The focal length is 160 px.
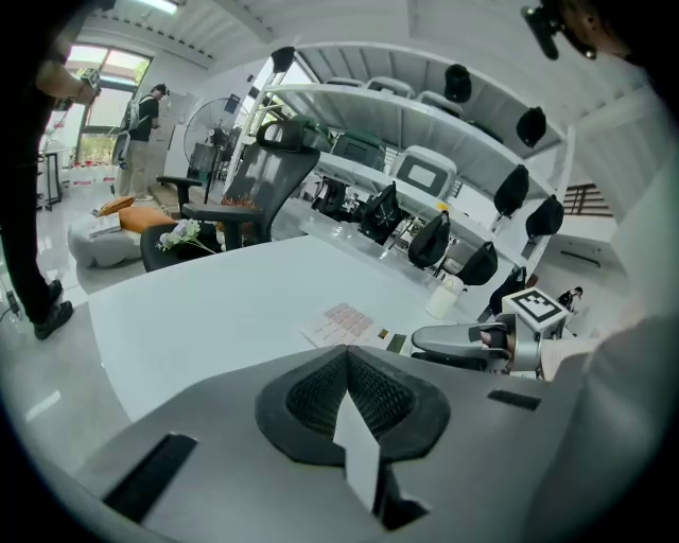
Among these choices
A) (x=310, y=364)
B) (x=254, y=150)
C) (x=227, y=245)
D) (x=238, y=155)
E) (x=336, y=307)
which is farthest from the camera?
(x=238, y=155)

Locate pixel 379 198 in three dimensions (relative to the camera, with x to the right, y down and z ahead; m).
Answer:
(0.153, -0.325, 0.651)

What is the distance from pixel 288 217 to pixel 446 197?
0.86 meters

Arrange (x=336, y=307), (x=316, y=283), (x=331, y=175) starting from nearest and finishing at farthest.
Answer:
(x=336, y=307)
(x=316, y=283)
(x=331, y=175)

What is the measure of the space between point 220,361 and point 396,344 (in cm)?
27.3

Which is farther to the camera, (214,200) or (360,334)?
(214,200)

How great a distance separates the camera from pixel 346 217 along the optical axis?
1.74 m

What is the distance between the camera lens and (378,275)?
560 millimetres

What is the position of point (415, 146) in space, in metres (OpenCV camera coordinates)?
(0.368, -0.654, 0.660)

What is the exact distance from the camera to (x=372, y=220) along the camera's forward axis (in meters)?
0.69

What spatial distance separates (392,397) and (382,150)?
3.454ft

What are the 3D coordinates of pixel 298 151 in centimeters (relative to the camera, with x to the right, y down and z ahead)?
(-21.6, -58.4, 64.1)

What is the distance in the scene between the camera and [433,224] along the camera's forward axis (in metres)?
0.62

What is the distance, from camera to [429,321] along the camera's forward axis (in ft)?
1.34

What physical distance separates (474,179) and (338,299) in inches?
54.16

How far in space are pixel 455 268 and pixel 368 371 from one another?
172.3 centimetres

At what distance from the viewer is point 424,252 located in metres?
0.64

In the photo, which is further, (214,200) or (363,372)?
(214,200)

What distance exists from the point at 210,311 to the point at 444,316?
0.56 meters

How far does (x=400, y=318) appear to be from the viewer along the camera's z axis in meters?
0.37

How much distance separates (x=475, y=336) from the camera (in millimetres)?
137

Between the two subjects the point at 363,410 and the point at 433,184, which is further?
the point at 433,184

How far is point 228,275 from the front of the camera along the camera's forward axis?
0.24 m
